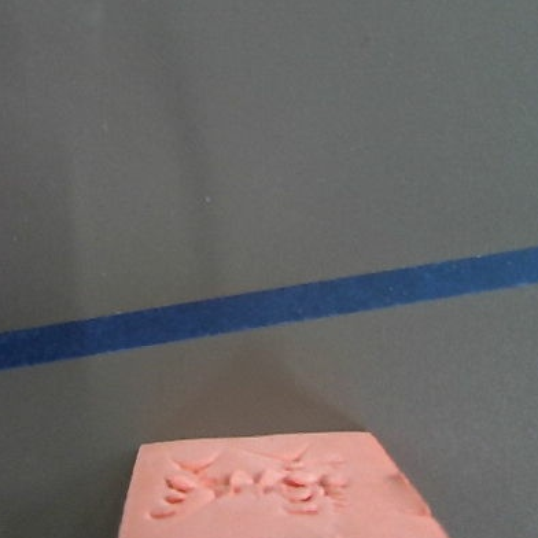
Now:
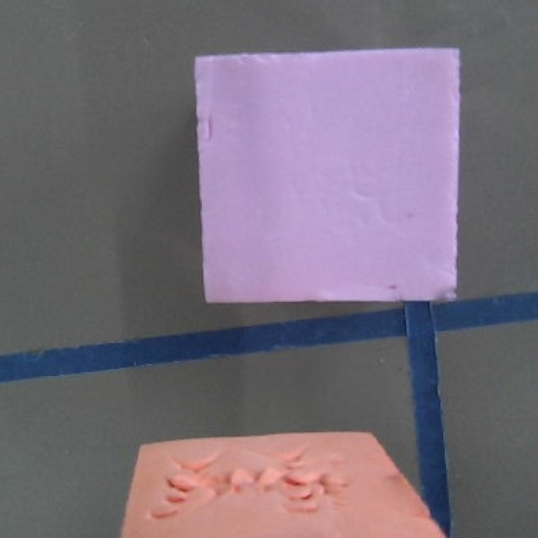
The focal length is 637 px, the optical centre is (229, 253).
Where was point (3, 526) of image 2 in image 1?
out of view
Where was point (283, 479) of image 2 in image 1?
moved
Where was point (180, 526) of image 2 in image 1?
moved
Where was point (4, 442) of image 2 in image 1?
out of view
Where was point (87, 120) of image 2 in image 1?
out of view
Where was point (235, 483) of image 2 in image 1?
moved
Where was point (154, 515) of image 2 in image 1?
moved
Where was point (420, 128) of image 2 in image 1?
out of view
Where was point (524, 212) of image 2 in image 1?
[18, 222]
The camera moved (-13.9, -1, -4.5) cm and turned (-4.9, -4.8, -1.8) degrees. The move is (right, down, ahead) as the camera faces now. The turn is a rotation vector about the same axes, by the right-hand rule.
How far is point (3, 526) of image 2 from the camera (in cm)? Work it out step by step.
Same point in image 1: out of view, so can't triangulate
Depth by eye ≈ 23.2 cm
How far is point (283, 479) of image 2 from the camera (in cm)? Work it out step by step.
Same point in image 1: it moved, so can't triangulate
Depth by eye ≈ 12.9 cm
